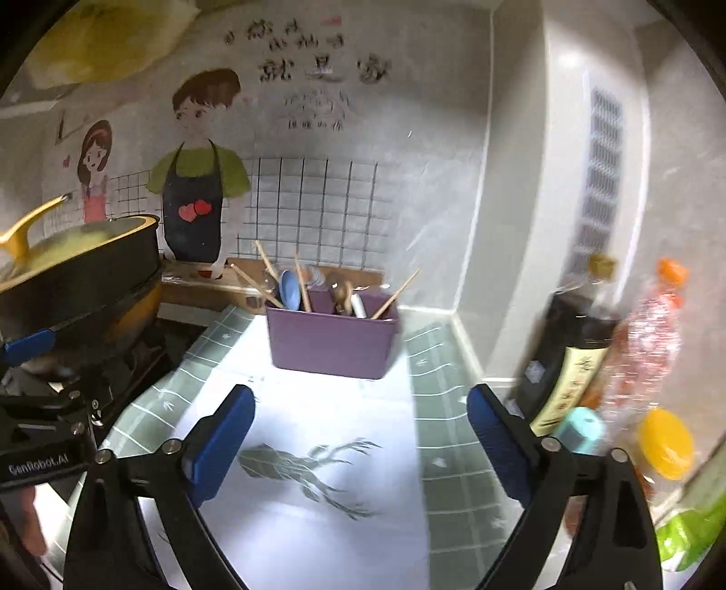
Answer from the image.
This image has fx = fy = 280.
* **farther object (the dark sauce bottle at [567, 359] | the purple utensil caddy at [331, 345]):** The purple utensil caddy.
* **range to the green grid-patterned mat at [436, 363]:** 17.0 in.
* **direct distance the tabletop at [427, 313]–the dark sauce bottle at [567, 359]:** 12.4 in.
